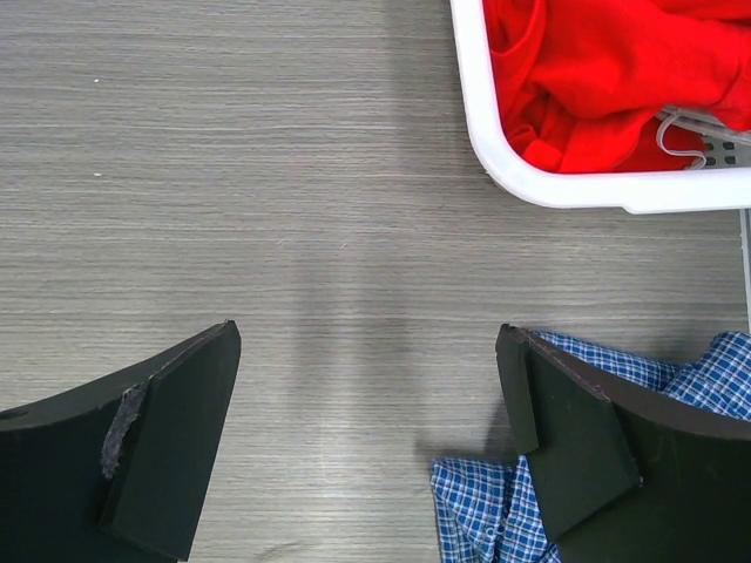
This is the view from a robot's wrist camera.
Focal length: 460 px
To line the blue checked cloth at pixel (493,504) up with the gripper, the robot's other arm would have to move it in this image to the left.
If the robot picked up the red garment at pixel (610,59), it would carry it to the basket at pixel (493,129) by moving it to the left in the frame.
